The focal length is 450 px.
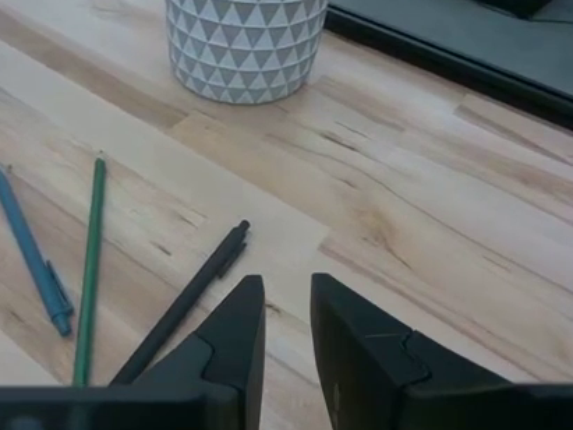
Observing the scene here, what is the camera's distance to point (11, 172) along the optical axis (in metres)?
0.303

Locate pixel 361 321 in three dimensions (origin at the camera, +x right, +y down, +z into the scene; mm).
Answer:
(13, 18, 80)

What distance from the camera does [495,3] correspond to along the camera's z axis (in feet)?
8.446

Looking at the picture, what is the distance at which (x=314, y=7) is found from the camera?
0.338 meters

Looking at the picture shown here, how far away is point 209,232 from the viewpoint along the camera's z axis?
29.5 centimetres

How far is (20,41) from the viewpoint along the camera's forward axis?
403 millimetres

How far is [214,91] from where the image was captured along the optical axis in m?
0.369

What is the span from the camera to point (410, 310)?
0.918ft

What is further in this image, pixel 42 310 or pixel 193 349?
pixel 42 310

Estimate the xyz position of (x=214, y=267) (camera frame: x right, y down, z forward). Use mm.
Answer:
(-44, 31, 270)

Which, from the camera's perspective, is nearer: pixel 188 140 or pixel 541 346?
pixel 541 346

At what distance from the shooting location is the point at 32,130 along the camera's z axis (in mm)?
332

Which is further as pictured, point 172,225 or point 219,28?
point 219,28

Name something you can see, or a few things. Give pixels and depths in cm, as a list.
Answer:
- white patterned pot (246, 21): 32.0 cm
- black pen (187, 306): 25.4 cm
- green pencil (87, 272): 26.0 cm
- blue pen (31, 250): 26.2 cm

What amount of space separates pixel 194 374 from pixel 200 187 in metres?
0.267

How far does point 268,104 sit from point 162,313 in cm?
20.9

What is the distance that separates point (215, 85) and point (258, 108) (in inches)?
1.65

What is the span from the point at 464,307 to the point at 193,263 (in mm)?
169
